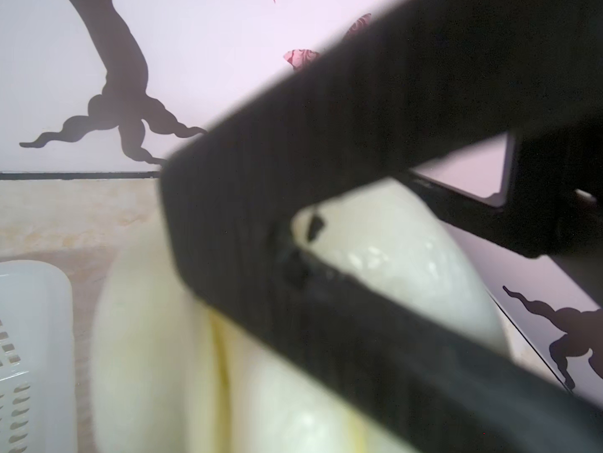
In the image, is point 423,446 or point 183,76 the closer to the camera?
point 423,446

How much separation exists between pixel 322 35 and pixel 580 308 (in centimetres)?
62.7

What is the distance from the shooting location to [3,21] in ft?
1.198

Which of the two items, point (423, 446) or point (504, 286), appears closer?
point (423, 446)

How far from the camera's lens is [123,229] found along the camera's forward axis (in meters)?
0.421

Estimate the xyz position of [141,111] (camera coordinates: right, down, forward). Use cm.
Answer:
(-25.2, -17.3, 47.7)

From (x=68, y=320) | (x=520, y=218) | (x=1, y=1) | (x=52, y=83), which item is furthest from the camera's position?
(x=52, y=83)

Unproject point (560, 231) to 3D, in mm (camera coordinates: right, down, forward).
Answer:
(84, 1, 82)

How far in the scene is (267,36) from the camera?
0.466m

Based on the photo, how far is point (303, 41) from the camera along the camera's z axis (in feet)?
1.608

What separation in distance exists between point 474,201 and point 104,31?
1.648 ft

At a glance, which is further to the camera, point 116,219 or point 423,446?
point 116,219

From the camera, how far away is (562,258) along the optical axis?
0.080 metres

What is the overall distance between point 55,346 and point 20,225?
257 mm

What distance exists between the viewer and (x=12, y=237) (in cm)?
37.8

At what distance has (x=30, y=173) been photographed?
1.529ft

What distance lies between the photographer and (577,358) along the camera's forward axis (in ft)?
1.439

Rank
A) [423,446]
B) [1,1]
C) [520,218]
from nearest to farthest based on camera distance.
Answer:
[423,446]
[520,218]
[1,1]

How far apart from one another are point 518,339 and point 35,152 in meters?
0.815

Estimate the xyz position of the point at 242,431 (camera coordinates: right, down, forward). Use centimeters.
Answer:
(-1.1, 3.7, 5.6)

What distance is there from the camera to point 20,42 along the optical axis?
38.2 cm

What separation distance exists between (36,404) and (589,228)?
396 millimetres

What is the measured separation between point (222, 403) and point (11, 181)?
21.07 inches
